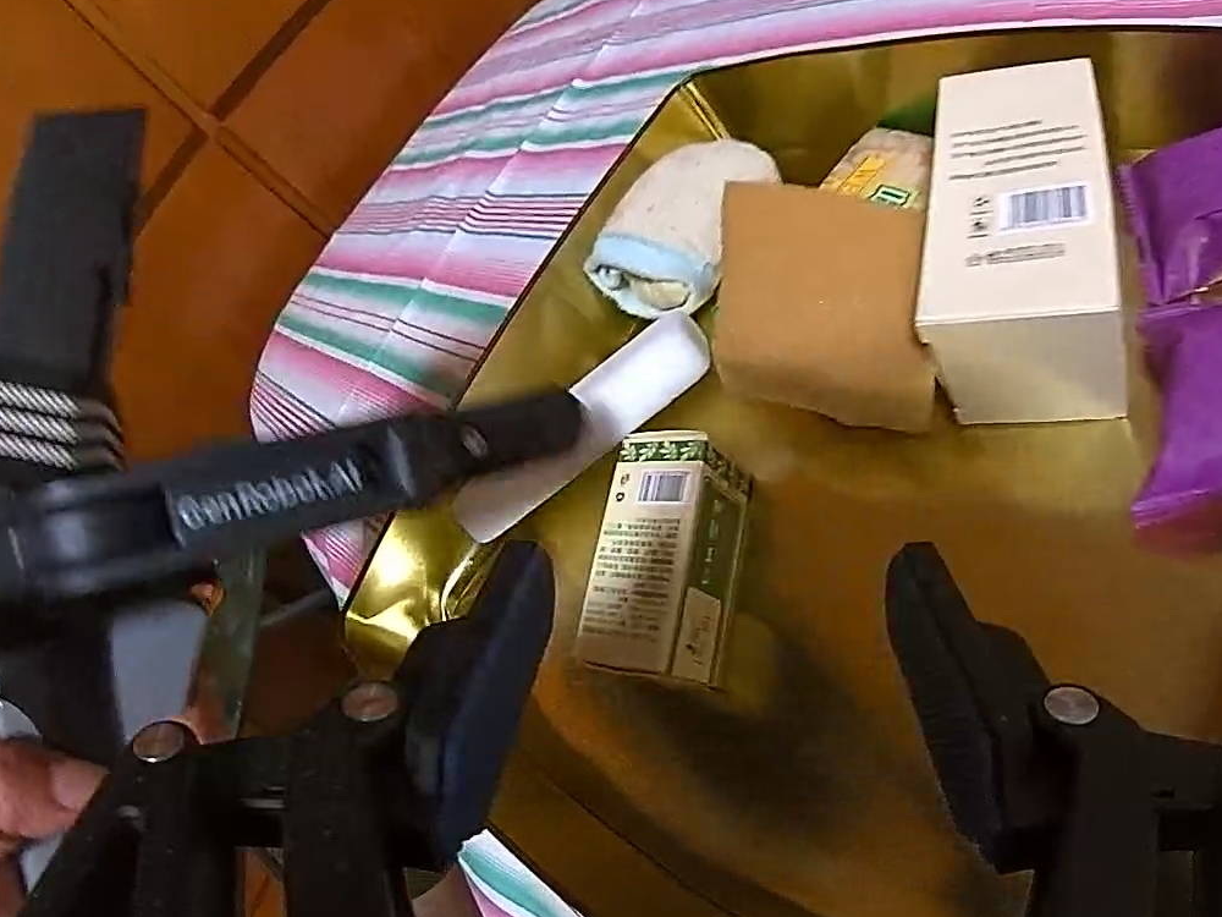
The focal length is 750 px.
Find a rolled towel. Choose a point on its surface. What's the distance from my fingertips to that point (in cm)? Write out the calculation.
Where the fingertips would meet: pixel (720, 565), depth ≈ 12.9 cm
Rolled towel: pixel (666, 237), depth ≈ 26.9 cm
Ahead = object depth - fingertip depth = 26.9 - 12.9 = 14.0 cm
Right of the fingertips ≈ -1.8 cm
Down from the fingertips ≈ -8.0 cm
Straight-line distance = √(ahead² + right² + down²) = √(14.0² + (-1.8)² + (-8.0)²) = 16.2 cm
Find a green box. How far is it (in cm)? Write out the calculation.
Pixel: (660, 561)
Opposite edges: (595, 541), (739, 567)
Size in the image = √((739 - 595)² + (567 - 541)²) = 146 px
Physical size ≈ 4.2 cm
Depth = focal length · physical size / size in the image = 750 · 4.2 / 146 = 21.6 cm
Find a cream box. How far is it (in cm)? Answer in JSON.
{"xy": [1027, 262], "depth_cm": 16.6}
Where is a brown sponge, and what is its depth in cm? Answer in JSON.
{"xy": [819, 311], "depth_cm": 19.8}
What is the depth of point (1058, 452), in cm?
18.9
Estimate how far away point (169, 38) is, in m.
0.546
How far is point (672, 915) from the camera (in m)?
0.147
